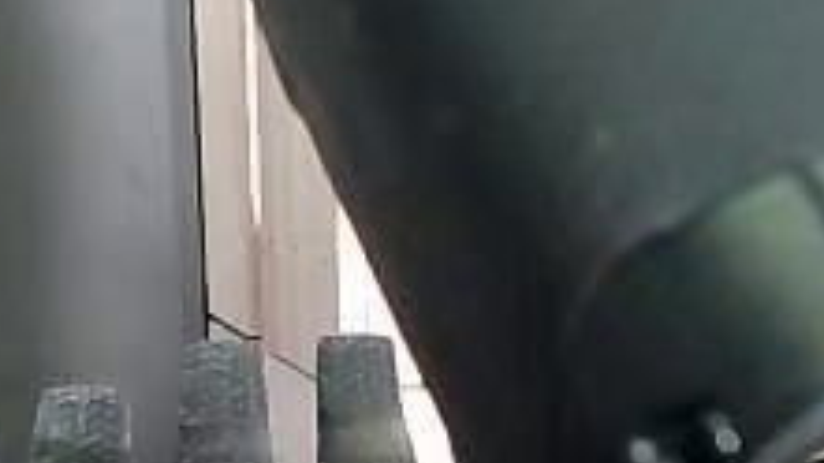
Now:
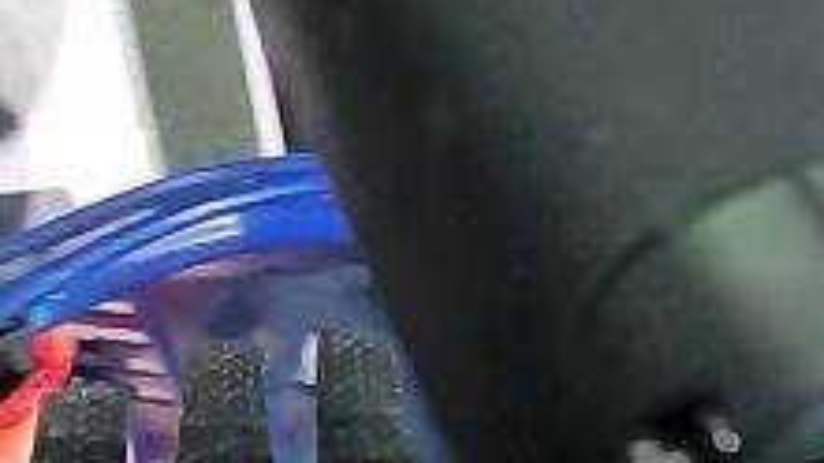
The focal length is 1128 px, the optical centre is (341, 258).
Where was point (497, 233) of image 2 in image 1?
on the gripper
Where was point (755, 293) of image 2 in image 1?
moved
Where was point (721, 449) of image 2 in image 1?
on the gripper
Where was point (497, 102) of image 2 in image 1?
on the gripper
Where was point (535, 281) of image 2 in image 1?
on the gripper
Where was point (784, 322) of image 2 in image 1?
moved
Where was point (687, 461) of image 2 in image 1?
on the gripper
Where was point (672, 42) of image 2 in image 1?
on the gripper
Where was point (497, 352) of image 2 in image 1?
on the gripper
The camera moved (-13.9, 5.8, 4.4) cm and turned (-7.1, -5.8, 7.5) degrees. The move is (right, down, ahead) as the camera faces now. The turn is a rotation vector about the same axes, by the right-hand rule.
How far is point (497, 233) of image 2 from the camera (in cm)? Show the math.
Match in image 1: it moves with the camera, so can't triangulate
Depth ≈ 6.0 cm
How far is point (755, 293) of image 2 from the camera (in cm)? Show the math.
Match in image 1: it moved, so can't triangulate
Depth ≈ 5.3 cm
